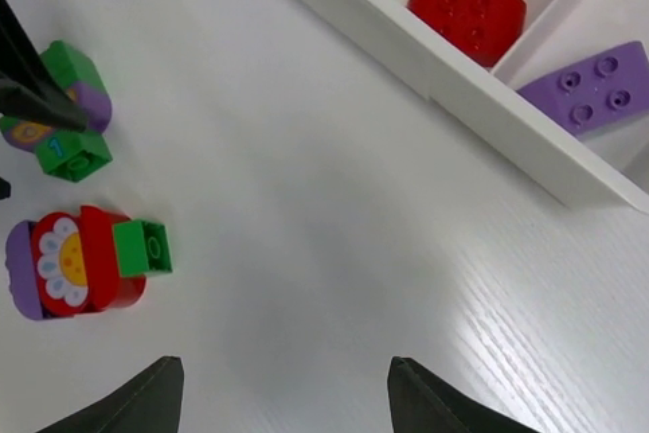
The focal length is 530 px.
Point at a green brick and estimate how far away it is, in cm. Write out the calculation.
Location: (141, 240)
Opposite edges: (138, 221), (146, 274)
Span in pixels = √((146 - 138)² + (274 - 221)²) = 54 px
Actual span ≈ 3.1 cm
Depth = focal length · actual span / span in pixels = 530 · 3.1 / 54 = 30.4 cm
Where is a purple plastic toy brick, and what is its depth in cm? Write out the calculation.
Location: (610, 86)
Opposite edges: (579, 63), (601, 125)
Span in pixels = √((601 - 579)² + (125 - 63)²) = 66 px
Actual span ≈ 3.0 cm
Depth = focal length · actual span / span in pixels = 530 · 3.0 / 66 = 24.1 cm
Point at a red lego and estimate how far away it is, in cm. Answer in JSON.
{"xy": [481, 22], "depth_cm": 26.6}
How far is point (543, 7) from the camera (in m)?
0.277
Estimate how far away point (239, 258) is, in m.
0.324
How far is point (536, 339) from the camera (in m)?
0.285
